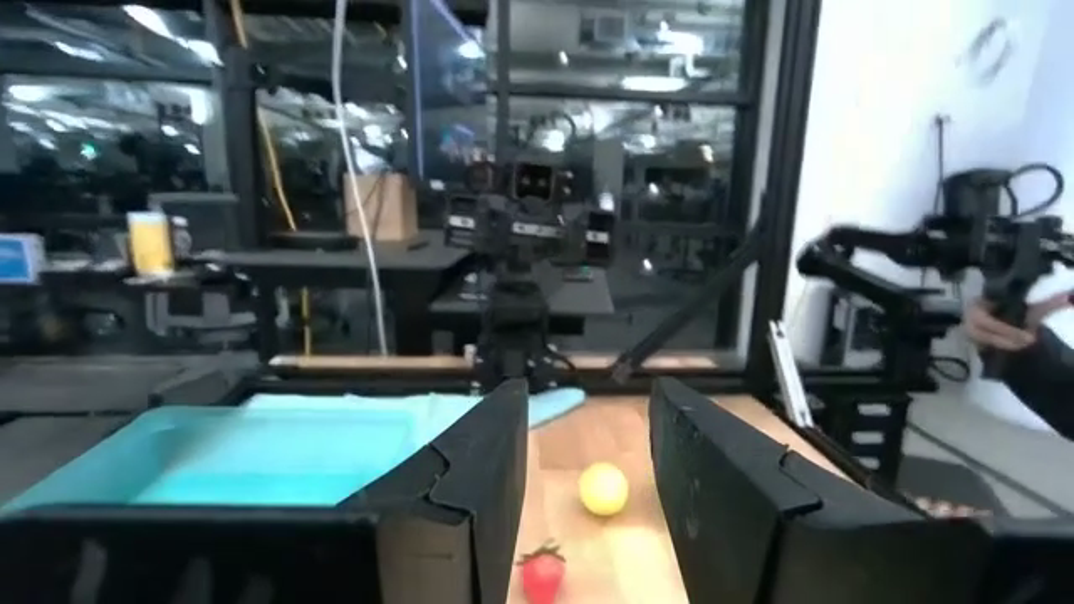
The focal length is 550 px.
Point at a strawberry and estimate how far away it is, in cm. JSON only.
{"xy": [542, 571], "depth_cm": 37.9}
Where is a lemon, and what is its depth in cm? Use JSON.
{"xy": [603, 489], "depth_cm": 47.8}
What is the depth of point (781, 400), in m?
0.765
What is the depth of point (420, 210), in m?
1.423
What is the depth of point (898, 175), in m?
2.828
